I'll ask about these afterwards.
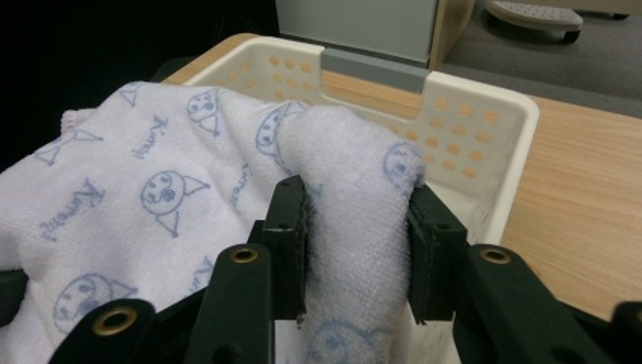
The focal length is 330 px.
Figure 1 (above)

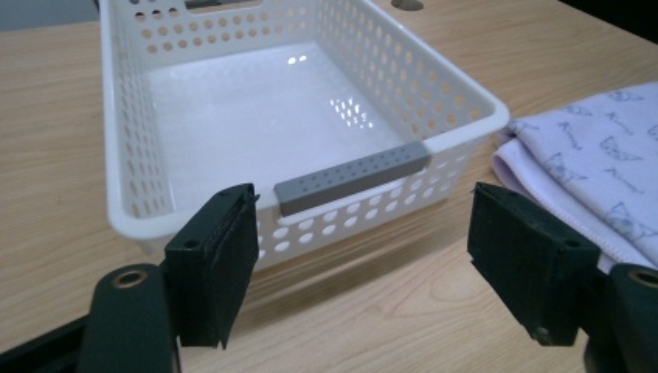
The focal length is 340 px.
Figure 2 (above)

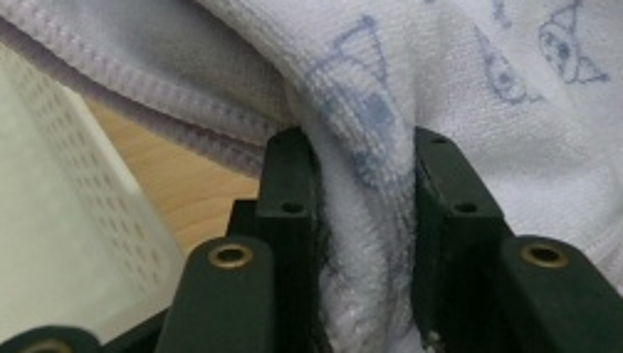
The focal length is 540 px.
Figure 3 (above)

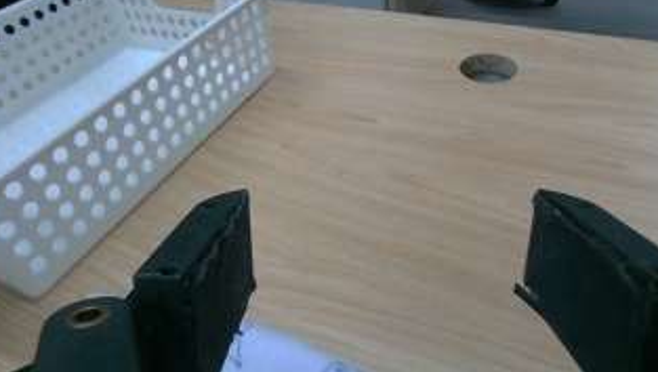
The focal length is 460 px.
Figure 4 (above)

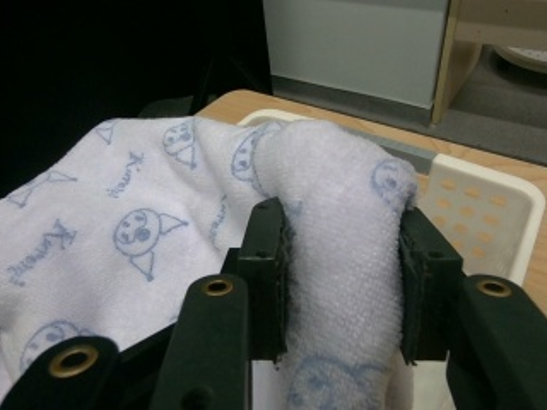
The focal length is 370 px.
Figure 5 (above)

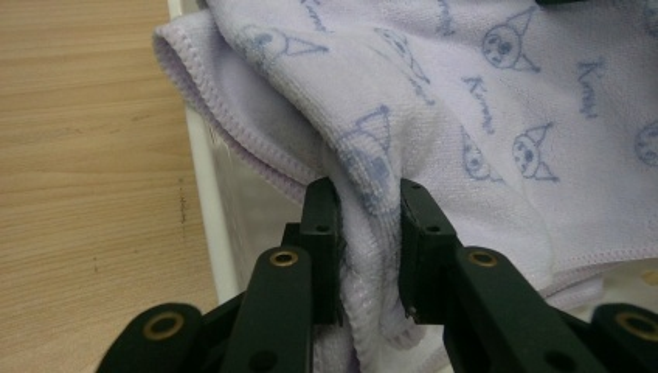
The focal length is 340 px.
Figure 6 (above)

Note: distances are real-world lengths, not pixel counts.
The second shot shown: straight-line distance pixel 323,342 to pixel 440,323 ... 7cm.
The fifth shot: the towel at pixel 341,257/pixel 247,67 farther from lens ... Pixel 247,67.
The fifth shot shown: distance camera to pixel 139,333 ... 12cm.
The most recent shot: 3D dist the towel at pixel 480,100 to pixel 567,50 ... 5cm.
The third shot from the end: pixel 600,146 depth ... 31cm.
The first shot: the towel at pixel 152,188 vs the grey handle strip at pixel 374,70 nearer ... The towel.
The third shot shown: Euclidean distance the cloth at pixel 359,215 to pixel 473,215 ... 2cm.
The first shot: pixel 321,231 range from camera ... 9cm.
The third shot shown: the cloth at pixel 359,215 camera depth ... 9cm.
